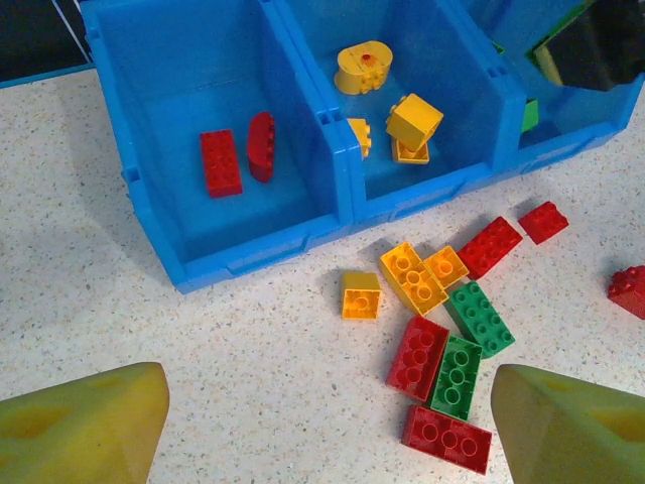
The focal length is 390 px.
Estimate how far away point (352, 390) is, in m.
0.333
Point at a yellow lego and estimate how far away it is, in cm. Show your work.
Position in the image: (415, 284)
Opposite edges: (392, 250), (431, 309)
Apparent size = √((431 - 392)² + (309 - 250)²) = 71 px
Real size ≈ 6.3 cm
Distance from the camera = focal length · real size / apparent size = 390 · 6.3 / 71 = 34.6 cm
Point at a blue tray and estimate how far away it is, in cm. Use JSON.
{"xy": [188, 68], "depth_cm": 39.6}
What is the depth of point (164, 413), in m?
0.094
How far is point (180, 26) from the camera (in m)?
0.354
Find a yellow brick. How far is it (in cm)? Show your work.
Position in the image: (361, 287)
Opposite edges: (361, 272), (361, 319)
Apparent size = 319 - 272 = 47 px
Real size ≈ 4.1 cm
Distance from the camera = focal length · real size / apparent size = 390 · 4.1 / 47 = 34.0 cm
